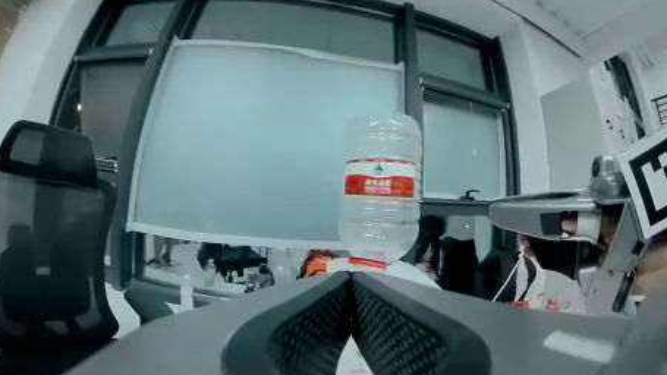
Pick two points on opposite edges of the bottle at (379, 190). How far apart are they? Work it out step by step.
Actual size ~ 19.7 cm
Opposite edges: (344, 189), (417, 192)
Size in pixels = sqrt((417 - 344)**2 + (192 - 189)**2) = 73 px
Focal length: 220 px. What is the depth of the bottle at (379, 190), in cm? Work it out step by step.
Distance from the camera = focal length * actual size / size in pixels = 220 * 19.7 / 73 = 59.4 cm
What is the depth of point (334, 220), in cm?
120.7
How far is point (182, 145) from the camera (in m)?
1.085
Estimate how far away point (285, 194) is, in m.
1.171
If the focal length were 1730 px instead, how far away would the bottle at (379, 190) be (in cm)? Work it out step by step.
Distance from the camera = focal length * actual size / size in pixels = 1730 * 19.7 / 73 = 466.9 cm
